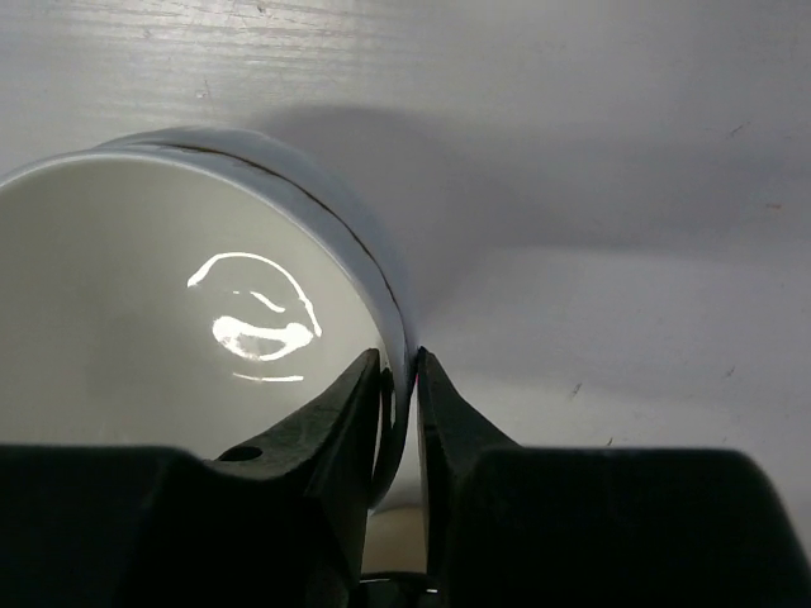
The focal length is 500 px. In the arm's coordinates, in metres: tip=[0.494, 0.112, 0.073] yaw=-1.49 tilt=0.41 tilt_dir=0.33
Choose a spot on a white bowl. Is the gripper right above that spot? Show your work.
White bowl: at (190, 290)
Where the gripper would land: (398, 362)
Gap right in the picture ≈ -0.075 m
Gap up in the picture ≈ 0.010 m
Picture right, in the arm's axes = (cos(yaw), sin(yaw)) = (cos(-1.49), sin(-1.49)) = (0.081, -0.997)
Picture up, in the arm's axes = (-sin(yaw), cos(yaw)) = (0.997, 0.081)
Move = gap right × picture right + gap up × picture up = -0.075 × (0.081, -0.997) + 0.010 × (0.997, 0.081) = (0.004, 0.076) m
Target = tip + move = (0.494, 0.112) + (0.004, 0.076) = (0.498, 0.188) m
Distance to move = √(0.004² + 0.076²) = 0.076 m
Lined up (within 0.02 m)? 0.076 ≥ 0.02, so no
